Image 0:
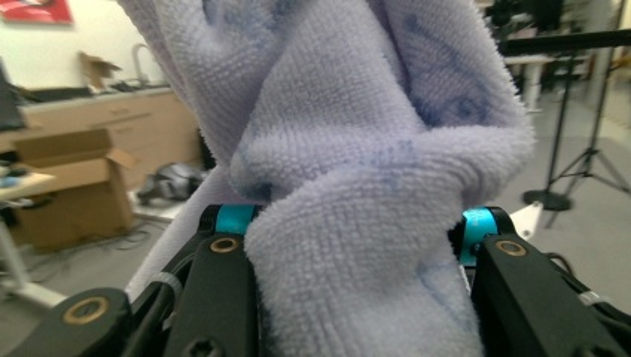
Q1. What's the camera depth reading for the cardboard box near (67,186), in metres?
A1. The range from the camera to the cardboard box near (67,186) is 1.83 m.

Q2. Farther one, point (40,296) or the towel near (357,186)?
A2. Checking point (40,296) against the towel near (357,186), the farther from the camera turns out to be point (40,296).

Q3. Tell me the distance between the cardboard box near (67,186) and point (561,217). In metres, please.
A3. The distance from the cardboard box near (67,186) to point (561,217) is 2.96 m.

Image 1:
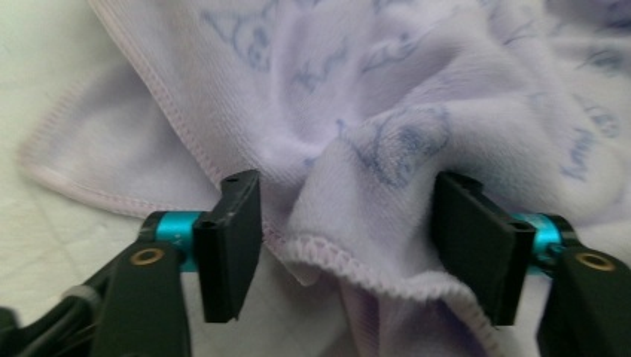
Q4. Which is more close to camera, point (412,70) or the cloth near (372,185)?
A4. Out of point (412,70) and the cloth near (372,185), closest to the camera is the cloth near (372,185).

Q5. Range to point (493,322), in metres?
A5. Measured from the camera, point (493,322) is 0.07 m away.

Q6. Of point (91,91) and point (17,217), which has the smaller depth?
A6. Weighing point (91,91) against point (17,217) for camera distance, the nearer is point (17,217).

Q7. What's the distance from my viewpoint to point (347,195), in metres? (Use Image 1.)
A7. The camera sees point (347,195) at a depth of 0.09 m.

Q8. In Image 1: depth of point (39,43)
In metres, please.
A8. Seen from the camera, point (39,43) lies at a depth of 0.16 m.

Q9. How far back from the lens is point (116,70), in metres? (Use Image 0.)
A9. In camera coordinates, point (116,70) has a depth of 2.90 m.

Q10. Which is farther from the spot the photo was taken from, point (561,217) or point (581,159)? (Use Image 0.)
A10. Of point (561,217) and point (581,159), the one farther from the camera is point (581,159).

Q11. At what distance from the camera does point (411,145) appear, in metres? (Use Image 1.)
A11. The photo places point (411,145) at a depth of 0.09 m.

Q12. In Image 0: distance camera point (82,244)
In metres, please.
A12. The camera sees point (82,244) at a depth of 2.01 m.

